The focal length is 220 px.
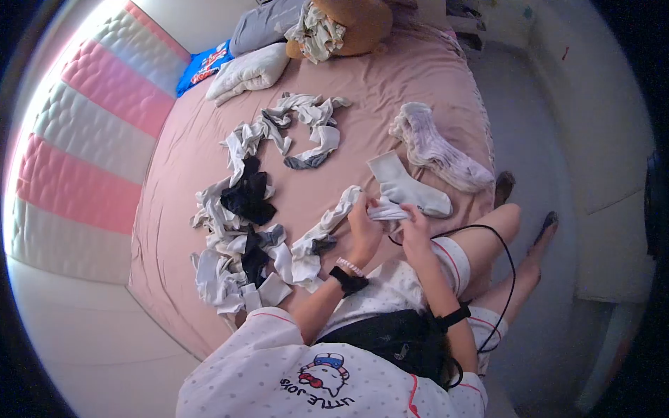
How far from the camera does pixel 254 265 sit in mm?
568

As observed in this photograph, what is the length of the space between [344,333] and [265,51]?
3.455 feet

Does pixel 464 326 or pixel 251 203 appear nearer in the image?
pixel 464 326

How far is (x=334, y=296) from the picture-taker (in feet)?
1.287

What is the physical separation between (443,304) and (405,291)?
0.081 m

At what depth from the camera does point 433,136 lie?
18.47 inches

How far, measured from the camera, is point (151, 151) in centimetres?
99.7

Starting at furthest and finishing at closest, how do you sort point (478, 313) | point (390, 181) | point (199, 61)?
point (199, 61)
point (390, 181)
point (478, 313)

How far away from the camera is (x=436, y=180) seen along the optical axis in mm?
490

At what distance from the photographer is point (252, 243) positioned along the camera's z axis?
0.573 meters

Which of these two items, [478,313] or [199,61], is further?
[199,61]

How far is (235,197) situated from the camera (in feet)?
2.053

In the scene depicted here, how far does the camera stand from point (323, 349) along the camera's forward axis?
8.72 inches

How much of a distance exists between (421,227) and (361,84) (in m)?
0.503

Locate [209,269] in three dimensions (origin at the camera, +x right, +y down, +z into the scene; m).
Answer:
(-0.383, 0.188, 0.569)

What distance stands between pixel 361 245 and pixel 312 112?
43.0cm

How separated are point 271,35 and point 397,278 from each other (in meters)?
1.091

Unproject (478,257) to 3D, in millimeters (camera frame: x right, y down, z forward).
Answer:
(297, 101, 366)

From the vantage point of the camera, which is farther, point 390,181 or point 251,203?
point 251,203

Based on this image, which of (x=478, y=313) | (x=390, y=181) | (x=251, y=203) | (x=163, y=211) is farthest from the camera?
(x=163, y=211)

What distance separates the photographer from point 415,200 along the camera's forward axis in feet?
1.609

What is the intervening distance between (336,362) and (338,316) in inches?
7.40

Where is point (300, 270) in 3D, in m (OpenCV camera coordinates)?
(-0.086, 0.154, 0.528)
